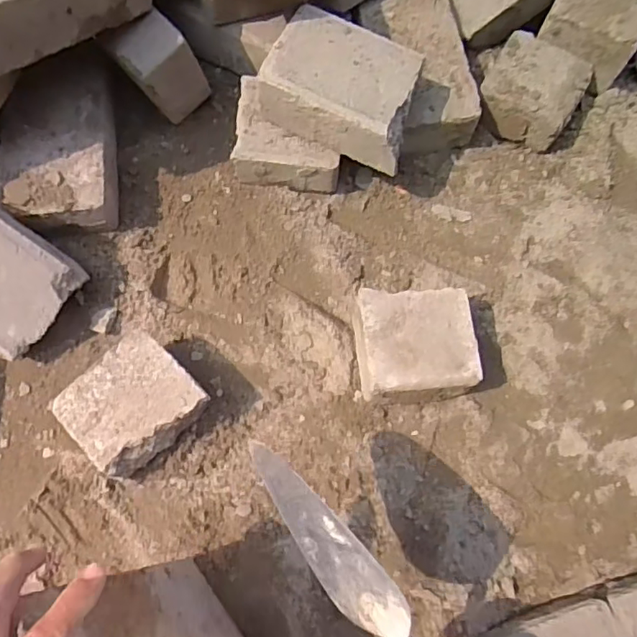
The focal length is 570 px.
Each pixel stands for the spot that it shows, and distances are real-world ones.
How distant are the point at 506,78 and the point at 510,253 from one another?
0.654 ft

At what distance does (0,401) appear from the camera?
1.838 feet

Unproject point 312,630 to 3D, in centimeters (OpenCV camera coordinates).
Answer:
(-0.5, 27.1, 49.8)

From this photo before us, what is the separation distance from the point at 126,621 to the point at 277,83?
468 millimetres

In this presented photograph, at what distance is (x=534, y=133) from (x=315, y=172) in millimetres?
258

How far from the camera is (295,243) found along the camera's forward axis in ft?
2.066

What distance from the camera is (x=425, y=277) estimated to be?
616 millimetres

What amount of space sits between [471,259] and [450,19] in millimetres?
277

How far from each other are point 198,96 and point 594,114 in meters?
0.471

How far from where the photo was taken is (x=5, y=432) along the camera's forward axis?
55.2 cm

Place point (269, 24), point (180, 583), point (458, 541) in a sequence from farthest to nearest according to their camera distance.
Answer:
point (269, 24), point (458, 541), point (180, 583)

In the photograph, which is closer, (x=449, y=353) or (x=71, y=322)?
(x=449, y=353)

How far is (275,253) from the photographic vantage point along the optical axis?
0.623 metres

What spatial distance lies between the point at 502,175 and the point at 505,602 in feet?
1.477

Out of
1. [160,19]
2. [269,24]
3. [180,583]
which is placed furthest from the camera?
[269,24]

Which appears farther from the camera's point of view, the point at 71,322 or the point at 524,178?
the point at 524,178

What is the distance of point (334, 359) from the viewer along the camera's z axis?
57.9 centimetres

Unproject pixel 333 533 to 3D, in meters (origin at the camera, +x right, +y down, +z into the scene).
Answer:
(0.010, 0.141, 0.376)

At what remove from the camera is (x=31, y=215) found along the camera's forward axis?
570mm

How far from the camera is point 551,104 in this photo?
2.092 feet

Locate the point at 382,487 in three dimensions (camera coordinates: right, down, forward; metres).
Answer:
(0.061, 0.161, 0.544)

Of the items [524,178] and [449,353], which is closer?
[449,353]

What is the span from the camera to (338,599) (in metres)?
0.407
